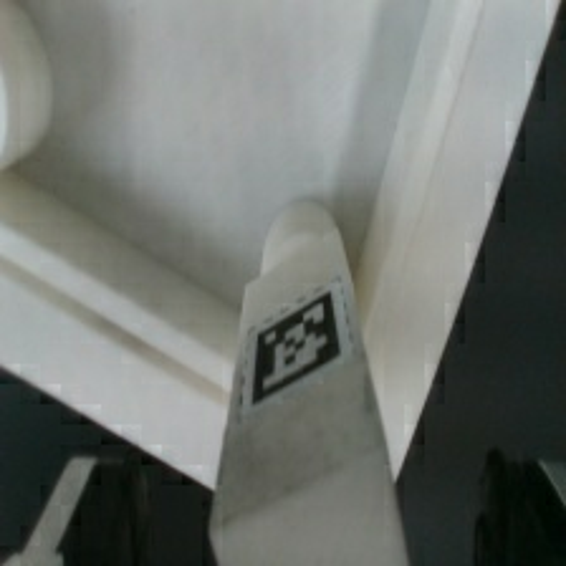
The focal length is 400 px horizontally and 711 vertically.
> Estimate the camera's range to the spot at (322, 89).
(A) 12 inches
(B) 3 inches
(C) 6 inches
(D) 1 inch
(C)
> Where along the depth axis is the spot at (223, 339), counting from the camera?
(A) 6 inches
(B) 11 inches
(A)
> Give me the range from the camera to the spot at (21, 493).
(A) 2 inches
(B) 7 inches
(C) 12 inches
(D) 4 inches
(B)
